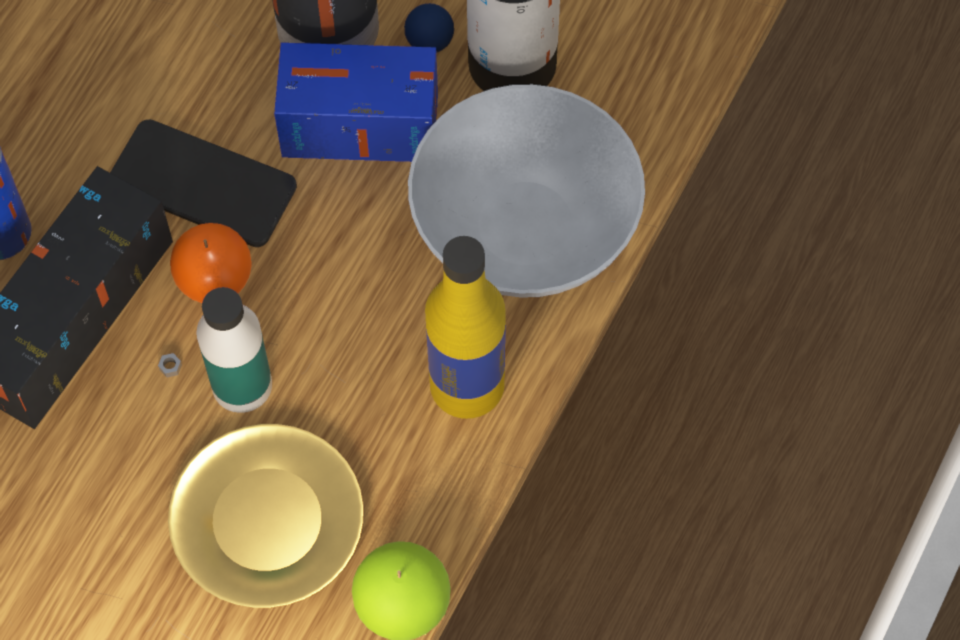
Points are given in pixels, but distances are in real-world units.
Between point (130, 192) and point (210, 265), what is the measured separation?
88 mm

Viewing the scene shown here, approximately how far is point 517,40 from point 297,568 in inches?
18.18

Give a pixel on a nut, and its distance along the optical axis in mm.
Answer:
(169, 359), 1813 mm

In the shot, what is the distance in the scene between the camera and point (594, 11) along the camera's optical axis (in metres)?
1.956

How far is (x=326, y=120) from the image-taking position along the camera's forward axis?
183.6 centimetres

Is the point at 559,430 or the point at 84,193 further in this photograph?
the point at 559,430

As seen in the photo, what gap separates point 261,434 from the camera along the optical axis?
1775 mm

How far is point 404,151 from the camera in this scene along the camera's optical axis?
187.7cm

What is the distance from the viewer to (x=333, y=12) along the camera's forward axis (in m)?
1.852

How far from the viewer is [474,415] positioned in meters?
1.791

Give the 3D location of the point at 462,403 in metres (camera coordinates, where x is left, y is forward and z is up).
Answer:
(0.014, 1.767, -0.065)

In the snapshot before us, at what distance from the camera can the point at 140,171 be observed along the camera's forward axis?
6.175ft

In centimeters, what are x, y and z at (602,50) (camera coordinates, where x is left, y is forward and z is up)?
(-10.5, 193.9, 23.2)

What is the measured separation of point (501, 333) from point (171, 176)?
358mm

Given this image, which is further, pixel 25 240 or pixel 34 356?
pixel 25 240

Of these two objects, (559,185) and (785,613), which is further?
(785,613)

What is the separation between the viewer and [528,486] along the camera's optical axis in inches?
97.70

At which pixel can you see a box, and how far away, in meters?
(75,289), 1.764 meters

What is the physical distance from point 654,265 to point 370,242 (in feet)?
2.589
